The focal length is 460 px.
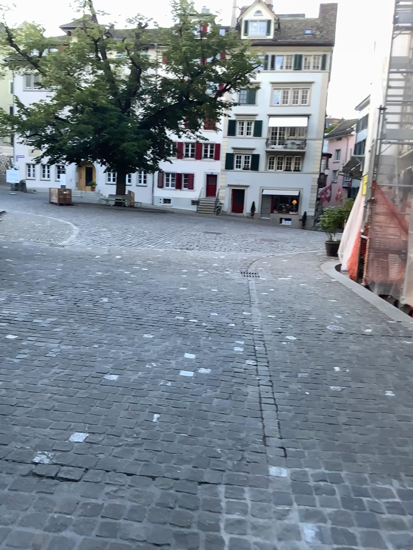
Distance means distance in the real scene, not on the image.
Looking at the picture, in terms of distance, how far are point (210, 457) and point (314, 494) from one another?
0.55 m

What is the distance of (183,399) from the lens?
10.0 ft

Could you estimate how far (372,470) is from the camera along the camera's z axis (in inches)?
92.4

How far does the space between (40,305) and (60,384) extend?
2068 mm

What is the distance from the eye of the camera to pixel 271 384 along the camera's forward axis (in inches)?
135

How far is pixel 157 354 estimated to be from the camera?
3.87m

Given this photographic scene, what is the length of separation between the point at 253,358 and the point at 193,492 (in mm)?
1928

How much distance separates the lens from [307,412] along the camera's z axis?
299 centimetres

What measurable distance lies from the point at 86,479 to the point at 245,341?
248cm

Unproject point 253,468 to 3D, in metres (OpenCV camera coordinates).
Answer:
(0.25, 1.02, 2.33)

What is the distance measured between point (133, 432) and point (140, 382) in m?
0.70

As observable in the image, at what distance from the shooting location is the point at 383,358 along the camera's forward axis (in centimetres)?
406

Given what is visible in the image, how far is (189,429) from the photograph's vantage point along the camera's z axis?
2.66 metres

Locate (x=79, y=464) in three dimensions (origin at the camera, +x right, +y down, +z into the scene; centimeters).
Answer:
(-61, 95, 222)

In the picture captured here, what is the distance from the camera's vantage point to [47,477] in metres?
2.12

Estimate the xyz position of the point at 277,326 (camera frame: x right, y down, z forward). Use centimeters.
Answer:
(78, 62, 495)

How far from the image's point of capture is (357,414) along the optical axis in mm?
2971
